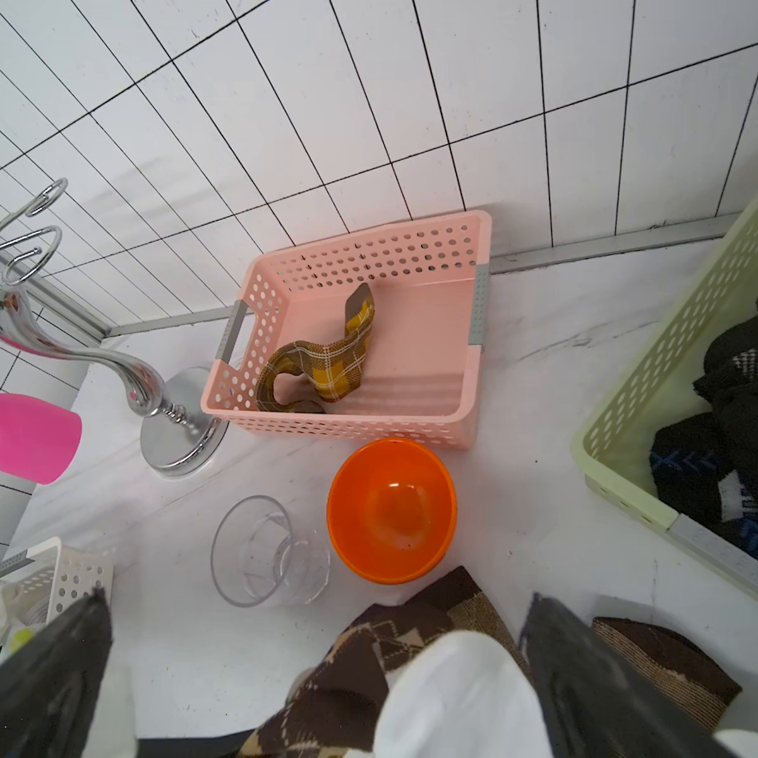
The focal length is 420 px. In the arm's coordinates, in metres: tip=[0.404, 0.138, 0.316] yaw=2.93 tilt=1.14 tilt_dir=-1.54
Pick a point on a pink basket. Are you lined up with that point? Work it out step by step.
Pink basket: at (421, 261)
Spot straight below the gripper: (505, 678)
Error right in the image ≈ 0.002 m
Error up in the image ≈ 0.365 m
Image right, in the arm's axes = (cos(yaw), sin(yaw)) = (cos(2.93), sin(2.93)) = (-0.978, 0.210)
Image up, in the arm's axes = (-sin(yaw), cos(yaw)) = (-0.210, -0.978)
Move = error right × image right + error up × image up = 0.002 × (-0.978, 0.210) + 0.365 × (-0.210, -0.978) = (-0.079, -0.357) m
Goal = tip + move = (0.404, 0.138) + (-0.079, -0.357) = (0.325, -0.219) m
Distance to move = √((-0.079)² + (-0.357)²) = 0.366 m
Lined up (within 0.02 m)? 0.366 ≥ 0.02, so no
